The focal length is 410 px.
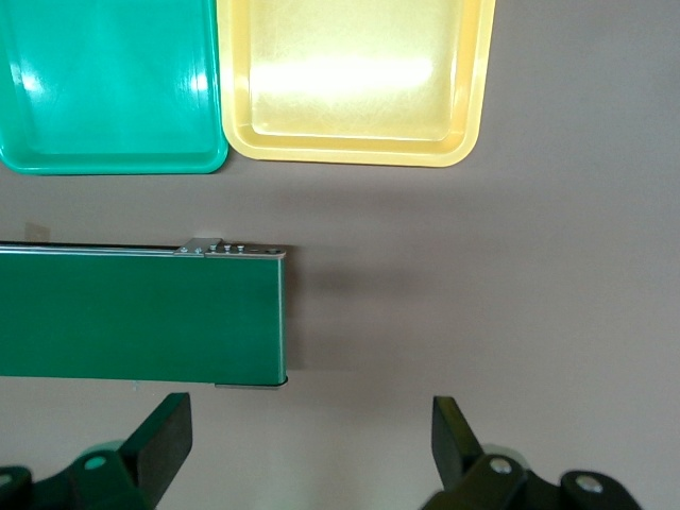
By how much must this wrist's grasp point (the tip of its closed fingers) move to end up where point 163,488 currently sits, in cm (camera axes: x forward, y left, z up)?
(-3.7, 4.5, -1.3)

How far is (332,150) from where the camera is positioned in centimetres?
43.5

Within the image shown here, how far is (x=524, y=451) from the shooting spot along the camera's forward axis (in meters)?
0.571

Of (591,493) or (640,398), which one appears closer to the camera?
(591,493)

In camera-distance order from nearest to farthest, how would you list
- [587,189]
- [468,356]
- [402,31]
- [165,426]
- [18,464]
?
[165,426], [402,31], [587,189], [468,356], [18,464]

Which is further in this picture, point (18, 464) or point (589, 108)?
point (18, 464)

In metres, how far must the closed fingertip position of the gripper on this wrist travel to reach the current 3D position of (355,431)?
0.444

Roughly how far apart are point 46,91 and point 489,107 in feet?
1.574

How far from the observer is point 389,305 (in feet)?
1.673

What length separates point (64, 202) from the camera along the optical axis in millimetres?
479

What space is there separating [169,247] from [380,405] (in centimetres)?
34.1

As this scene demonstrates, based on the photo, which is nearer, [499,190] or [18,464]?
[499,190]

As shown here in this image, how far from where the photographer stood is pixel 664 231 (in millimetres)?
476

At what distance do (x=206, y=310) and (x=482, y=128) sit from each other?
0.358m

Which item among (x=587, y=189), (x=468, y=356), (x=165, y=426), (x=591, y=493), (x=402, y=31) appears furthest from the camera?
(x=468, y=356)

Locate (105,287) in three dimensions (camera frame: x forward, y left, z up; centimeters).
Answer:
(43.3, 25.1, -3.2)

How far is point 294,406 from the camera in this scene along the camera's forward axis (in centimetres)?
55.6

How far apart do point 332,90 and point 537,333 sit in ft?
1.260

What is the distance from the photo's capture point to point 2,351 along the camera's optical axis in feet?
1.494

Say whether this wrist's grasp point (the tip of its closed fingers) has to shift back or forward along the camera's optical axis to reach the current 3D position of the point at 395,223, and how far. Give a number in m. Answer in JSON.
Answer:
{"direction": "forward", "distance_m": 0.316}

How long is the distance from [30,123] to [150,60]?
158 mm

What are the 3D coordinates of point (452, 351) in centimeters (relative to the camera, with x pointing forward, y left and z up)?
(52.7, -14.0, -12.1)

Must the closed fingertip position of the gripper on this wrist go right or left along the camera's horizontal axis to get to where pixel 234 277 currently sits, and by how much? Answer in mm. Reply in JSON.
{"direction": "left", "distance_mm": 102}

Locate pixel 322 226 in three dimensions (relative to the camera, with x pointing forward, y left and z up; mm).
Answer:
(482, 24, 35)

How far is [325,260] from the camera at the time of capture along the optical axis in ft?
1.622

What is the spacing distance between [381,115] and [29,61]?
1.246 feet

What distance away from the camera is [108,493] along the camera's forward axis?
9.4 centimetres
